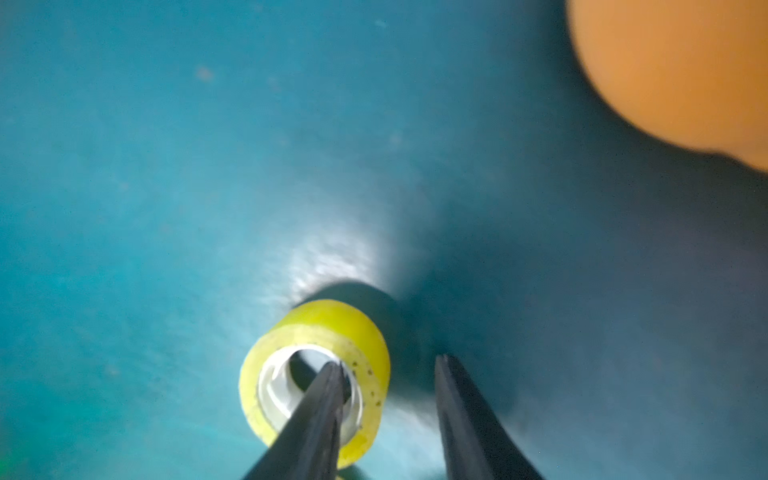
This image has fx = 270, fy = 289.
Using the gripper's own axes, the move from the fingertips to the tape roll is 1.7cm left, 2.9cm up and 0.5cm back.
